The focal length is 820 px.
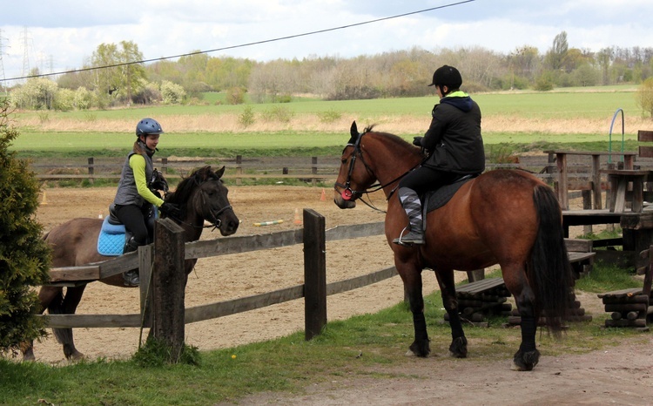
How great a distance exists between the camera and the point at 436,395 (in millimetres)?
6422

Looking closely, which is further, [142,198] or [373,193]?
[373,193]

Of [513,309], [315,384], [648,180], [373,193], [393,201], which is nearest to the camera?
[315,384]

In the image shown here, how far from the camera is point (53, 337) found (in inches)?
412

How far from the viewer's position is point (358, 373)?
726 cm

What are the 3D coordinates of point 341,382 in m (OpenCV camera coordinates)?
(0.13, 1.51, 6.87)

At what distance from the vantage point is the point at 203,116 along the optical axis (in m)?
74.1

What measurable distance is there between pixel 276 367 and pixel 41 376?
2081mm

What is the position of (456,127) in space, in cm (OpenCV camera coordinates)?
(126, -73, 791)

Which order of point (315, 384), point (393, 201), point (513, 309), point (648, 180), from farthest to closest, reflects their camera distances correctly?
point (648, 180) > point (513, 309) > point (393, 201) > point (315, 384)

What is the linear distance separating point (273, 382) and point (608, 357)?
3288 mm

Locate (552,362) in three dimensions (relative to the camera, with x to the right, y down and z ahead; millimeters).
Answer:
(2112, 1493, 7637)

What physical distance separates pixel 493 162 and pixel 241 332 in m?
21.2

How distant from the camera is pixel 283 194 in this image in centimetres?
2852

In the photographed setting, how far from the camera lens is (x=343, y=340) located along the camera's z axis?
8.69m

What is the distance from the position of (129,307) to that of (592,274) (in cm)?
721

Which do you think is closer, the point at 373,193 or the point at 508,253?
the point at 508,253

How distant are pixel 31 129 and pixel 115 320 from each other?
7060cm

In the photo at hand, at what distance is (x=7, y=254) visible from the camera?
581 centimetres

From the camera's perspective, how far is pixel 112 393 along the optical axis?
6.00m

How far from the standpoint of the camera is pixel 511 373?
7.22m

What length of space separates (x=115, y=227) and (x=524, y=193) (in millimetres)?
4616

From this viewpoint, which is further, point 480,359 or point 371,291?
point 371,291
